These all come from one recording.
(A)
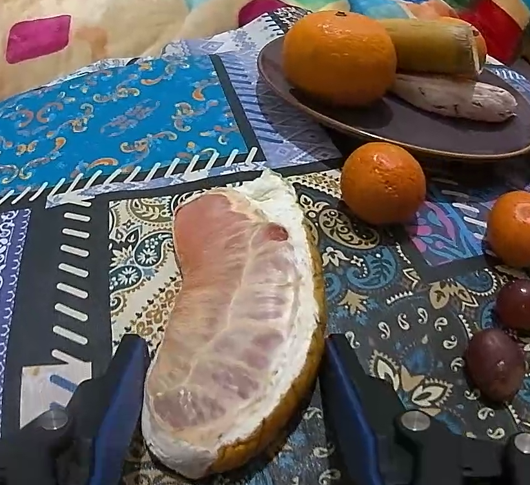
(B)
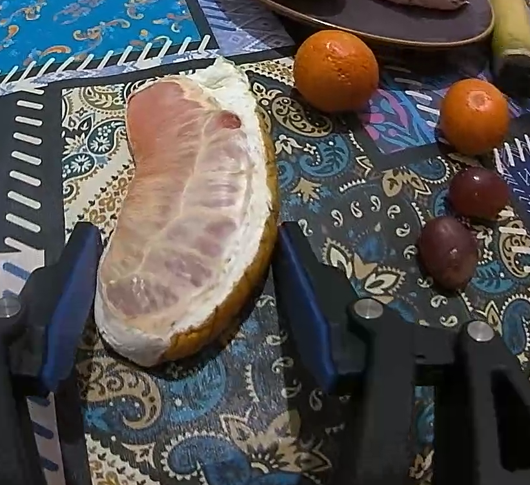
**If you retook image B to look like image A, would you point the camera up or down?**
Up

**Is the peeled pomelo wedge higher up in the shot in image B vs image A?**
Yes

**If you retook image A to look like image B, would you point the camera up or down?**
Down

